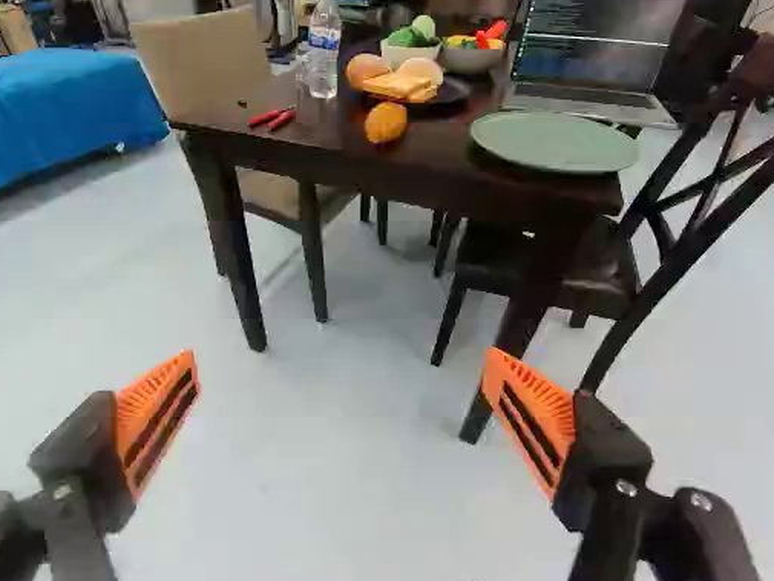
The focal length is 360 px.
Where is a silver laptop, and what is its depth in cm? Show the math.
Position in the image: (593, 46)
Opposite edges: (521, 39), (664, 57)
Size in the image = sqrt((664 - 521)^2 + (57 - 39)^2) = 144 px
Real size: about 28.7 cm
Depth = focal length * real size / size in the image = 360 * 28.7 / 144 = 71.8 cm
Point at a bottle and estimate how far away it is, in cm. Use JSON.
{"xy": [324, 23], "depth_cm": 71.0}
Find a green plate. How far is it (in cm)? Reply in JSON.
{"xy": [557, 143], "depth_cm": 57.7}
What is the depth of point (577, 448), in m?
0.11
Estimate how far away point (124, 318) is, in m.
1.25
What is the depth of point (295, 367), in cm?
108.6
